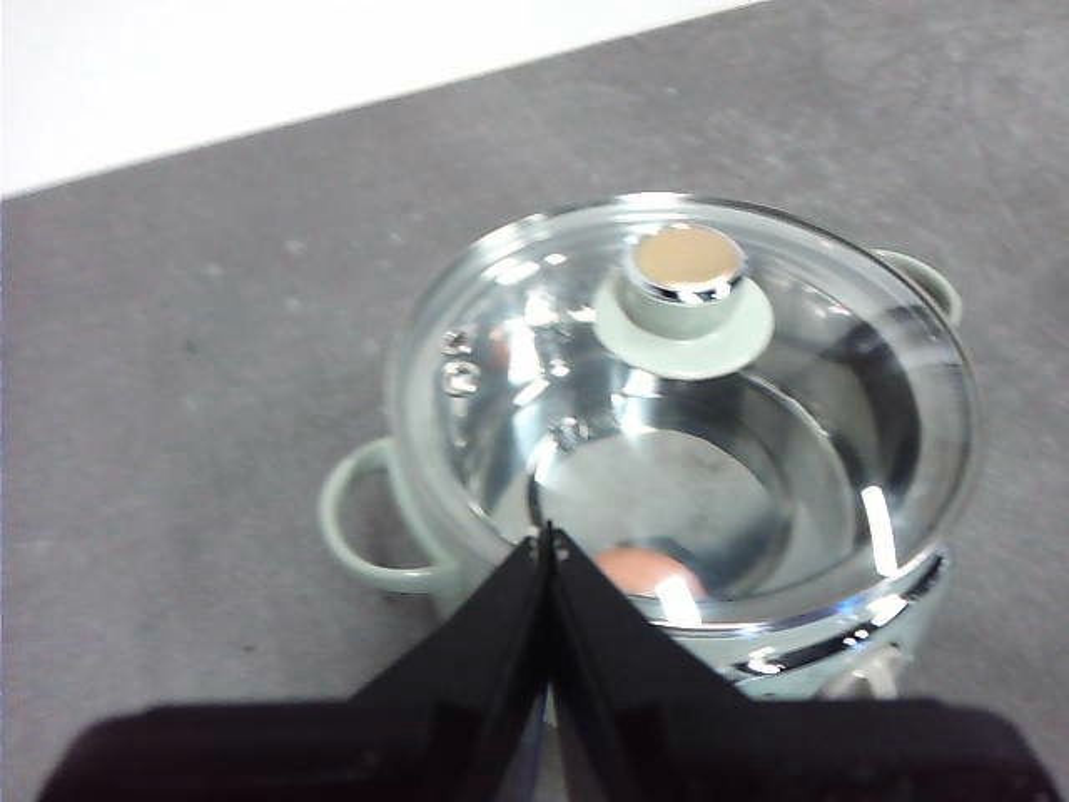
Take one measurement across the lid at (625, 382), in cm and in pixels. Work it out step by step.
Actual size ≈ 23.9 cm
Endpoints: (418, 308), (958, 501)
Size in pixels = sqrt((958 - 418)^2 + (501 - 308)^2) = 573 px
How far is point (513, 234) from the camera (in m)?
0.389
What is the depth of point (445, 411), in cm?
33.6
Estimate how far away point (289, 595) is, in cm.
41.9
